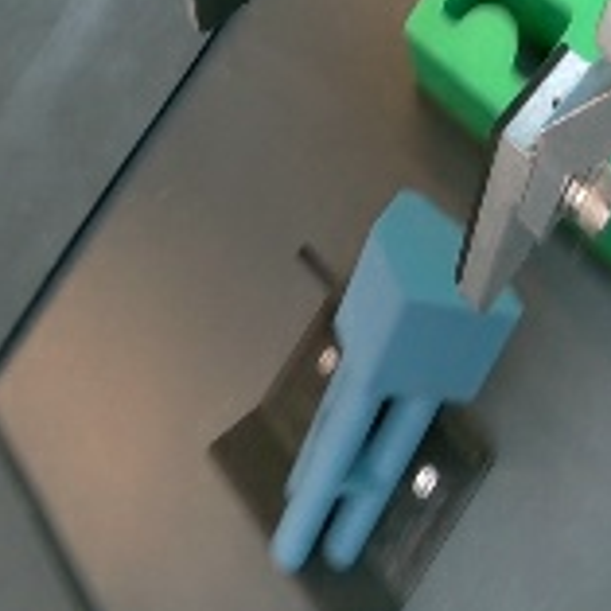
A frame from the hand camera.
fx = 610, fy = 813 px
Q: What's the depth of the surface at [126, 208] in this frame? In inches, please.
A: 17.3 inches
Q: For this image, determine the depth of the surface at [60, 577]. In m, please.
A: 0.405 metres
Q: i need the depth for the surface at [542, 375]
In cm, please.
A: 33.9 centimetres
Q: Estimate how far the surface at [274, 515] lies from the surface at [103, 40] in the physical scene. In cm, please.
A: 26.6 centimetres
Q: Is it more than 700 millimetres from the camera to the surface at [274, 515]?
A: no
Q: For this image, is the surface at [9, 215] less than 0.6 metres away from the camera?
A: yes
